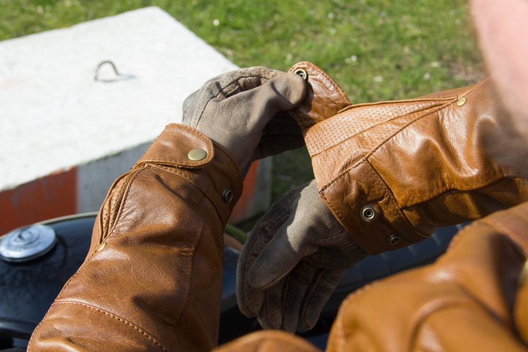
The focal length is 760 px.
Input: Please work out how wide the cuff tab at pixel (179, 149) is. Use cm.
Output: Just about 4.1 cm.
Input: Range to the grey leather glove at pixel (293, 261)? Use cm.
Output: Around 74.2 cm.
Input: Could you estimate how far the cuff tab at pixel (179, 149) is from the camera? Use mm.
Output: Depth: 719 mm.
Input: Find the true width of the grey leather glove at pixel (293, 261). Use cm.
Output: Maybe 10.0 cm.
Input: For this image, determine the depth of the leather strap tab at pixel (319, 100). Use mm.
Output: The camera is 797 mm from the leather strap tab at pixel (319, 100).
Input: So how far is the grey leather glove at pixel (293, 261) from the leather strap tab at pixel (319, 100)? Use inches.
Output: It comes to 6.9 in.
